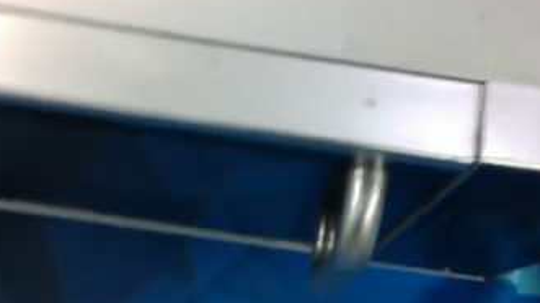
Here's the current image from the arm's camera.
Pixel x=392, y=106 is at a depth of 21.2 cm.
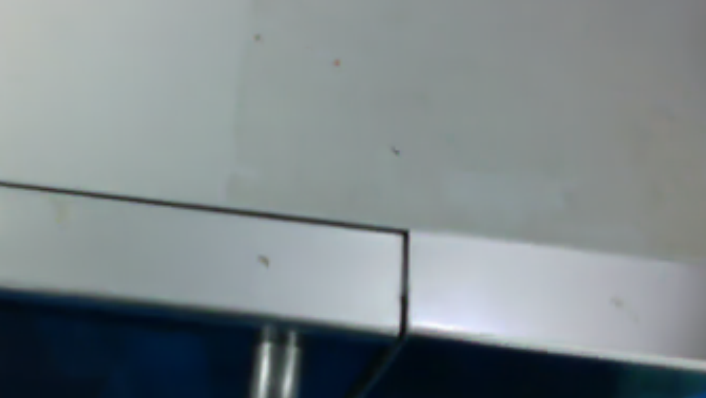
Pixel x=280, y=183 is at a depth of 21.8 cm.
